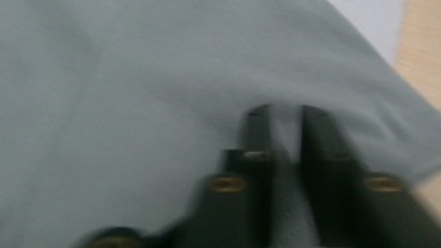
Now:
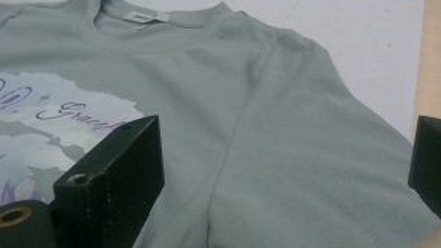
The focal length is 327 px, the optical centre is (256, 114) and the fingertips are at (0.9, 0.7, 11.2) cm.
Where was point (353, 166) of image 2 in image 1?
[298, 94]
